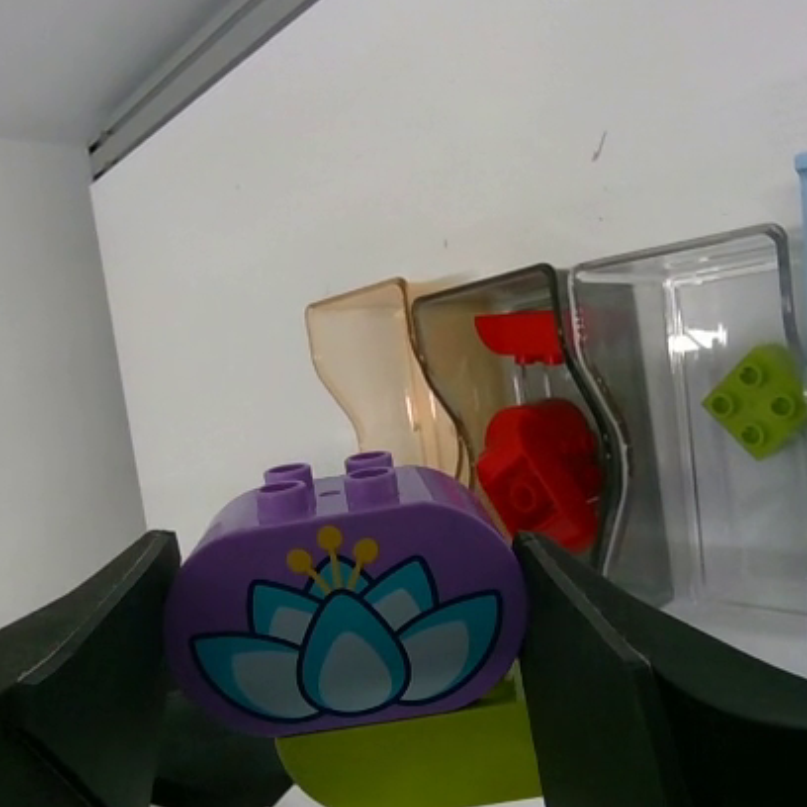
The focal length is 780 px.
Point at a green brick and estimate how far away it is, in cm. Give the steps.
Location: (754, 402)
Edge pixels: (731, 434), (797, 368)
Apparent span = √((797 − 731)² + (434 − 368)²) = 93 px
True span ≈ 3.4 cm
Distance = focal length × true span ÷ apparent span = 780 × 3.4 ÷ 93 = 28.5 cm
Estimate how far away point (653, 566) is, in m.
0.354
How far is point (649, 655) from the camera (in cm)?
8.4
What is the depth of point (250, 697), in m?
0.133
